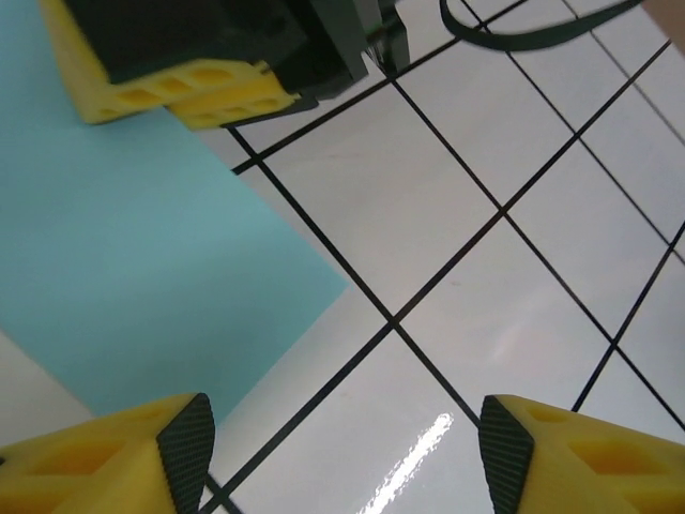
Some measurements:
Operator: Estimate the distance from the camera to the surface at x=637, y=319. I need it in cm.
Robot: 25.7 centimetres
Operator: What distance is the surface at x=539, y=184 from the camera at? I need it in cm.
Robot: 26.2 centimetres
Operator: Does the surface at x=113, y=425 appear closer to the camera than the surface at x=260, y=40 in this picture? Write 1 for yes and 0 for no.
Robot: 1
